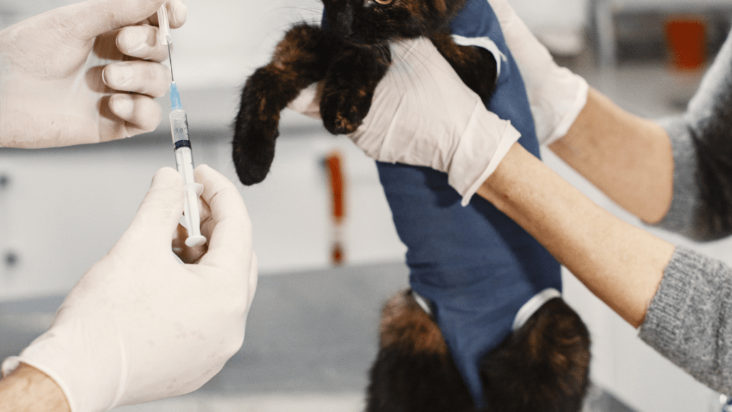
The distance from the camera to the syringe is 34 centimetres.
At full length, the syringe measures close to 15 centimetres.
